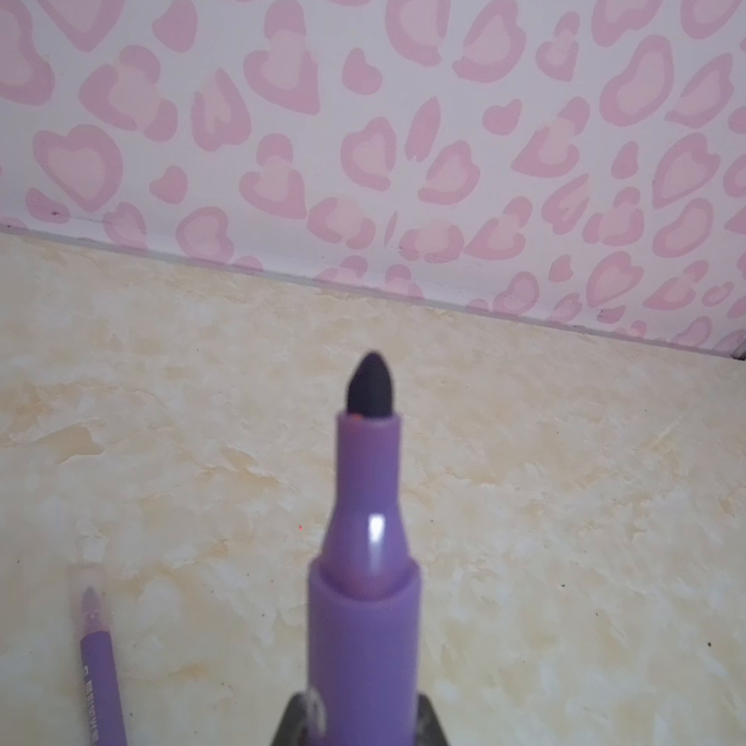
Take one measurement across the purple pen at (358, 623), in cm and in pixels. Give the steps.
Real size ≈ 1.4 cm
Opposite edges: (308, 622), (418, 625)
Size in pixels = √((418 − 308)² + (625 − 622)²) = 110 px
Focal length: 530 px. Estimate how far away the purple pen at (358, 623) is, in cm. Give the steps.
Distance = focal length × real size ÷ size in pixels = 530 × 1.4 ÷ 110 = 6.7 cm
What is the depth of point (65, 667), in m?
0.279
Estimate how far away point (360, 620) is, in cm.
6.3
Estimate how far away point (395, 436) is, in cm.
6.3
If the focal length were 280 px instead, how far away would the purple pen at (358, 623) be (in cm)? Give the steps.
Distance = focal length × real size ÷ size in pixels = 280 × 1.4 ÷ 110 = 3.6 cm
